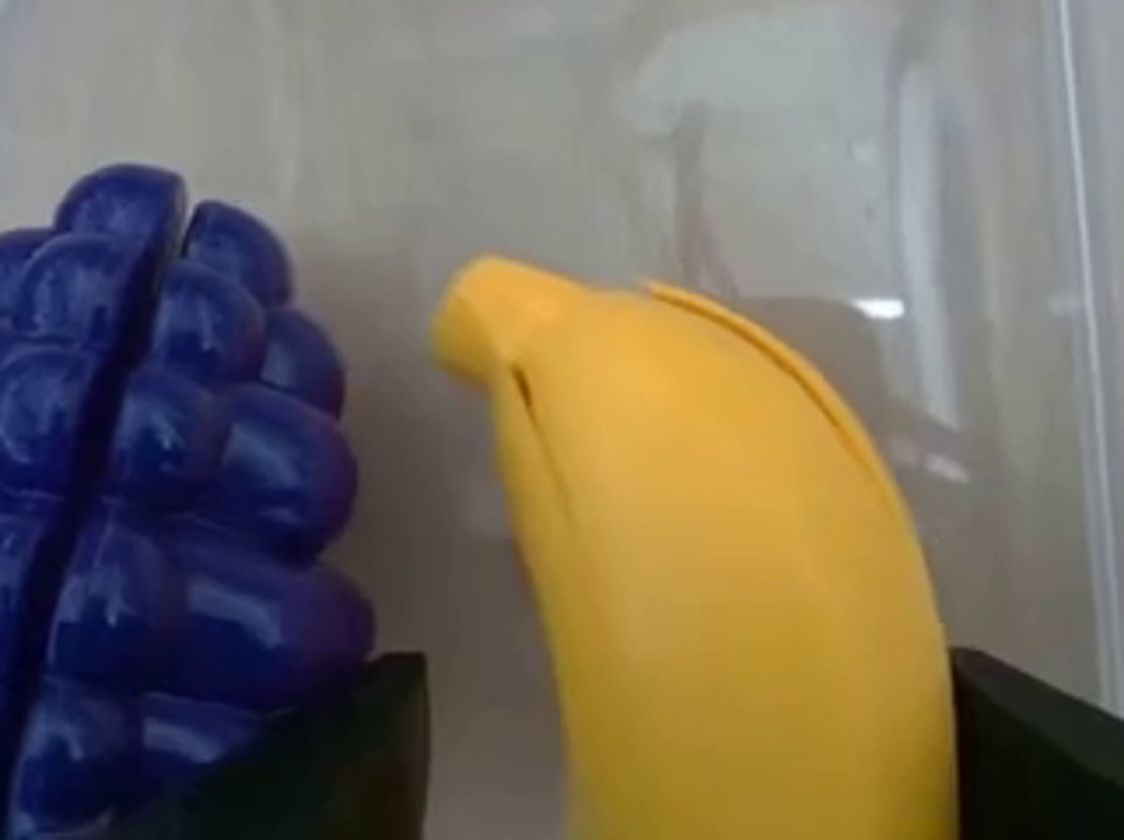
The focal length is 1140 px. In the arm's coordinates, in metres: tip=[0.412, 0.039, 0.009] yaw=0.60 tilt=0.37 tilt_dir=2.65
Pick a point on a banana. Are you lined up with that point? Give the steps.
Banana: pixel (719, 656)
Going straight down, the gripper lands at: (676, 695)
Error right in the picture ≈ 0.005 m
Error up in the picture ≈ 0.007 m
Picture right, in the arm's axes = (cos(yaw), sin(yaw)) = (cos(0.60), sin(0.60)) = (0.825, 0.565)
Picture up, in the arm's axes = (-sin(yaw), cos(yaw)) = (-0.565, 0.825)
Move = error right × picture right + error up × picture up = 0.005 × (0.825, 0.565) + 0.007 × (-0.565, 0.825) = (0.000, 0.009) m
Target = tip + move = (0.412, 0.039) + (0.000, 0.009) = (0.412, 0.048) m
Length of the move = √(0.000² + 0.009²) = 0.009 m
Lined up (within 0.02 m)? 0.009 < 0.02, so yes
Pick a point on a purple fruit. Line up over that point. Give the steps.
Purple fruit: pixel (71, 586)
Going straight down, the gripper lands at: (676, 695)
Error right in the picture ≈ -0.041 m
Error up in the picture ≈ 0.013 m
Picture right, in the arm's axes = (cos(yaw), sin(yaw)) = (cos(0.60), sin(0.60)) = (0.825, 0.565)
Picture up, in the arm's axes = (-sin(yaw), cos(yaw)) = (-0.565, 0.825)
Move = error right × picture right + error up × picture up = -0.041 × (0.825, 0.565) + 0.013 × (-0.565, 0.825) = (-0.041, -0.012) m
Target = tip + move = (0.412, 0.039) + (-0.041, -0.012) = (0.371, 0.027) m
Length of the move = √((-0.041)² + (-0.012)²) = 0.043 m
Already lined up (within 0.02 m)? 0.043 ≥ 0.02, so no
